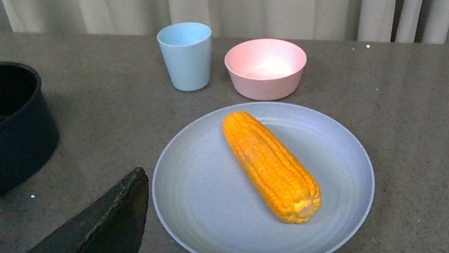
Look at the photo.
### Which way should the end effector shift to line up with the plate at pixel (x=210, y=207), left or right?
left

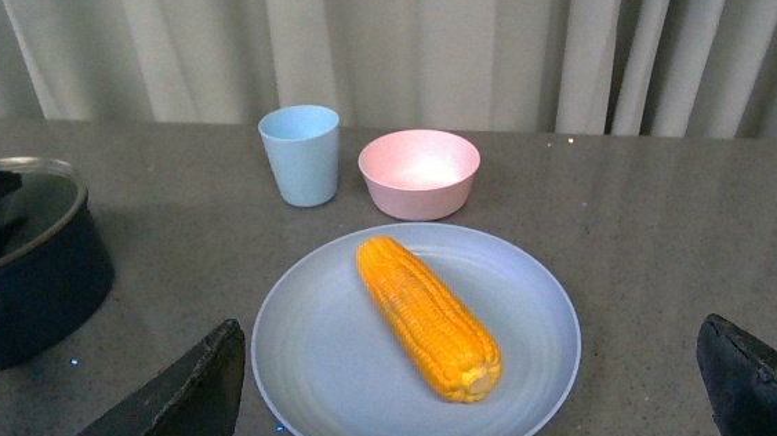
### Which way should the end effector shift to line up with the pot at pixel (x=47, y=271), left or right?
left

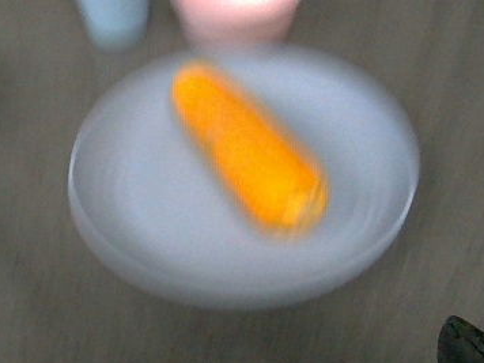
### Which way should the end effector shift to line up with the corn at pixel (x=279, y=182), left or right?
right

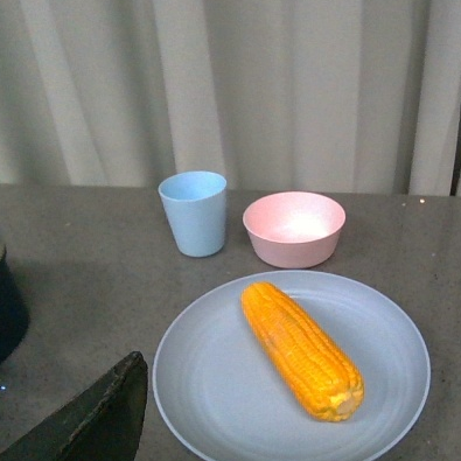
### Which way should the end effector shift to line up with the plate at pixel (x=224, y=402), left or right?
left

